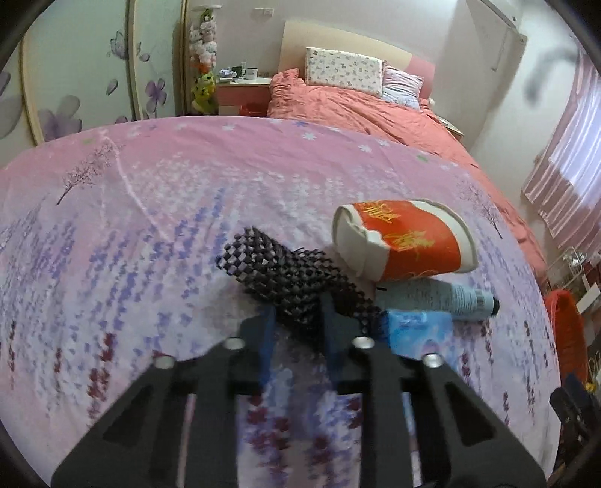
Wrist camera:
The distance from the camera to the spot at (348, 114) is 115 centimeters.
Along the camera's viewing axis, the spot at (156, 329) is 11 centimeters out.
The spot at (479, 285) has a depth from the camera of 17 centimeters.
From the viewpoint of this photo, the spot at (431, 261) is 12 centimeters away.
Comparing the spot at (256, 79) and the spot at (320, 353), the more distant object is the spot at (256, 79).
